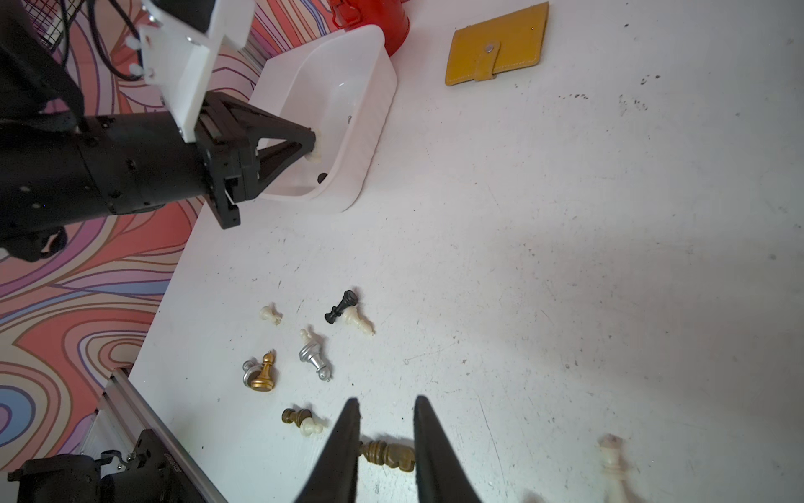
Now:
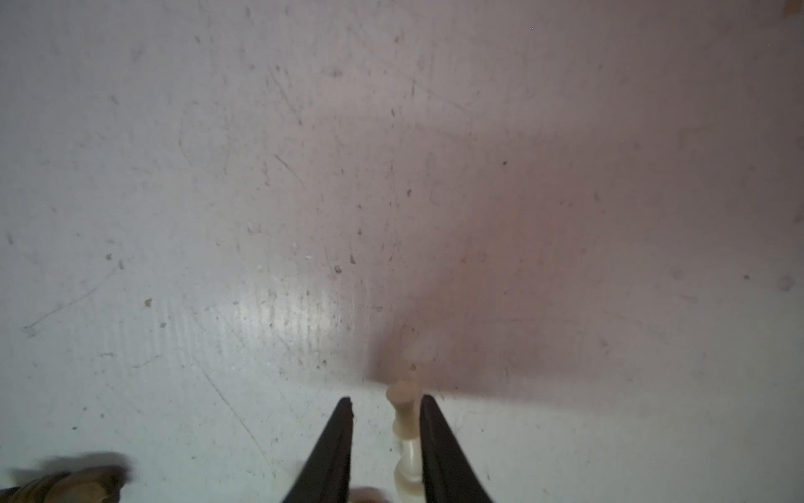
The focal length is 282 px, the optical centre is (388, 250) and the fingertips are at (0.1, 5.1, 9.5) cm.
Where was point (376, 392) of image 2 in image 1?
[587, 451]
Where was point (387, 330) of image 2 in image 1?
[595, 409]
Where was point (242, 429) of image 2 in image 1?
[493, 450]
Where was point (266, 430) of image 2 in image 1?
[508, 456]
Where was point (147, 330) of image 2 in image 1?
[459, 375]
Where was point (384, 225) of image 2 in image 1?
[595, 349]
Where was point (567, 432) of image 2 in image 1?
out of view
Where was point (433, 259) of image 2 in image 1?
[625, 373]
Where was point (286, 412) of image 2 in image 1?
[523, 446]
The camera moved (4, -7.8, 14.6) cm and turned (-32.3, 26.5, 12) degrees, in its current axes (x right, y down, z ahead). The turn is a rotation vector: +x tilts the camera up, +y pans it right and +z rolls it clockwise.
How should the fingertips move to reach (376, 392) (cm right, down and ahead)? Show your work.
Match in image 1: (587, 451)
Lens distortion: small
With the camera's turn undone = (587, 451) rotated by (32.3, -26.5, -12) degrees = (426, 231)
Disparity in y = 231 - 392 = -161 px
Pixels from centre = 231 - 250 = -19 px
Depth = (focal length * move down - pixels from centre * move ahead) / disparity = (282 * (-7.8) - (-19) * 14.6) / (-161) = (-2199.6 - (-277.4)) / (-161) = -1922.2 / (-161) = 11.9 cm
Right of the camera: about -0.5 cm
Down from the camera: about 5.6 cm
Offset = (right, down, depth) - fingertips = (-0.5, 5.6, 11.9) - (0.1, 5.1, 9.5) = (-0.6, 0.5, 2.4) cm
Between the fingers? no
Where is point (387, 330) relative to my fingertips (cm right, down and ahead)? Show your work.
Match in image 1: (595, 409)
Lens distortion: small
With the camera's turn undone = (595, 409) rotated by (32.3, -26.5, -12) degrees = (432, 201)
Disparity in y = 201 - 330 = -129 px
Pixels from centre = 201 - 250 = -49 px
Depth = (focal length * move down - pixels from centre * move ahead) / disparity = (282 * (-7.8) - (-49) * 14.6) / (-129) = (-2199.6 - (-715.4)) / (-129) = -1484.2 / (-129) = 11.5 cm
Right of the camera: about 0.0 cm
Down from the camera: about 3.0 cm
Offset = (right, down, depth) - fingertips = (0.0, 3.0, 11.5) - (0.1, 5.1, 9.5) = (-0.1, -2.1, 2.0) cm
Between the fingers? no
